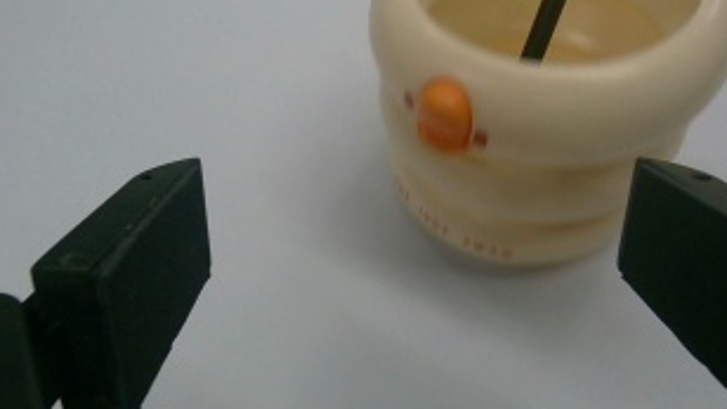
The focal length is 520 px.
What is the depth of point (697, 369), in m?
0.172
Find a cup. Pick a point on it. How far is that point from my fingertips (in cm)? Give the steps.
Where the fingertips would meet: pixel (405, 192), depth ≈ 11.2 cm
Cup: pixel (520, 135), depth ≈ 13.1 cm
Ahead = object depth − fingertip depth = 13.1 − 11.2 = 1.9 cm
Right of the fingertips ≈ 3.1 cm
Down from the fingertips ≈ -1.3 cm
Total distance = √(ahead² + right² + down²) = √(1.9² + 3.1² + (-1.3)²) = 3.9 cm
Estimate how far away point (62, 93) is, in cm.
28.6
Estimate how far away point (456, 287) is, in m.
0.197
